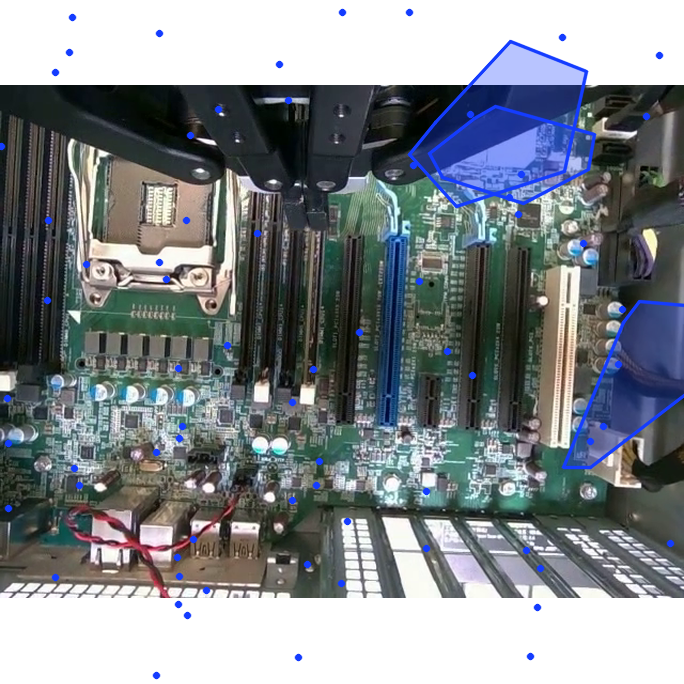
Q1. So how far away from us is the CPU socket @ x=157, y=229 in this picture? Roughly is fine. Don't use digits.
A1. Twenty centimetres.

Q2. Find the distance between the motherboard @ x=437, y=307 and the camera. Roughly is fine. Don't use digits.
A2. Twenty-one centimetres.

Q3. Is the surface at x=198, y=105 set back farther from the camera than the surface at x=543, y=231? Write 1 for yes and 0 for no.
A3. 0

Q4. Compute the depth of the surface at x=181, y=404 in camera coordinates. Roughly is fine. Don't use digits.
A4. Twenty centimetres.

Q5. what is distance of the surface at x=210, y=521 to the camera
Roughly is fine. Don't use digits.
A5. Nineteen centimetres.

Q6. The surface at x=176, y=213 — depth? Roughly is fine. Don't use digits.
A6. Twenty centimetres.

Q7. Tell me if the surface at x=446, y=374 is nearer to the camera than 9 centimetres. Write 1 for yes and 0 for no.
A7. 0

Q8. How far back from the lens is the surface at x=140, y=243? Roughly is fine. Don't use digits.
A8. Twenty centimetres.

